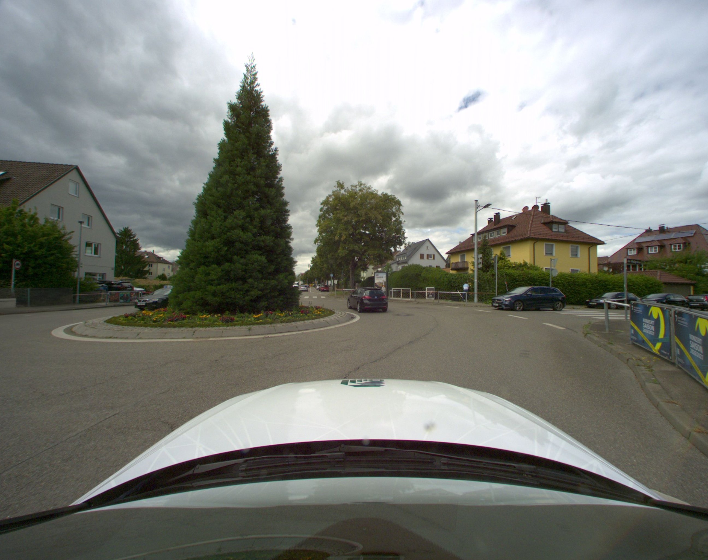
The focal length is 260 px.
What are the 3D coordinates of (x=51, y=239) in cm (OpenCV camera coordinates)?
(-2124, -263, 1830)

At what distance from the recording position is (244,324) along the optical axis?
889 cm

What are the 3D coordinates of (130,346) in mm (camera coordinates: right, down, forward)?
(-5660, 1665, 6569)

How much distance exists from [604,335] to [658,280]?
28289 mm

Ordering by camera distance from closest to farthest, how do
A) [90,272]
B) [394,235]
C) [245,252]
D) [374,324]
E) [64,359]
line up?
1. [64,359]
2. [374,324]
3. [245,252]
4. [90,272]
5. [394,235]

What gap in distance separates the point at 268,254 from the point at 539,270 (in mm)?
24245

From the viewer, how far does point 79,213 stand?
1028 inches

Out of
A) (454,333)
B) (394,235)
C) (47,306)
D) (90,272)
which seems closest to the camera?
(454,333)

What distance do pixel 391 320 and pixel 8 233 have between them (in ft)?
82.0

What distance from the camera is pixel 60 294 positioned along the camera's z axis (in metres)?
17.4

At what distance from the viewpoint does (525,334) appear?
8.05m

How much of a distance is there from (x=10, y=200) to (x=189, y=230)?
22713mm

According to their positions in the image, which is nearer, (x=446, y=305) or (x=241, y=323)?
(x=241, y=323)

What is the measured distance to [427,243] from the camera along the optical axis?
63108 mm

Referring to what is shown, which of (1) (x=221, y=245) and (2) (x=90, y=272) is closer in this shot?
(1) (x=221, y=245)

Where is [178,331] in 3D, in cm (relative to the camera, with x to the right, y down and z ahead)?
(-533, 153, 780)

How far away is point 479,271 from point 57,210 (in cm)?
4025

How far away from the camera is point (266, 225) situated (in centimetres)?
1195

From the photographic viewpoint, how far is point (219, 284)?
10676mm

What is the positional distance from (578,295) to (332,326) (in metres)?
24.4

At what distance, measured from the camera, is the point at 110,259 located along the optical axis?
98.0 feet

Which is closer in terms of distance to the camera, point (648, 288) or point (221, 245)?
point (221, 245)

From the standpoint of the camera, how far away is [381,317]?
1289 cm
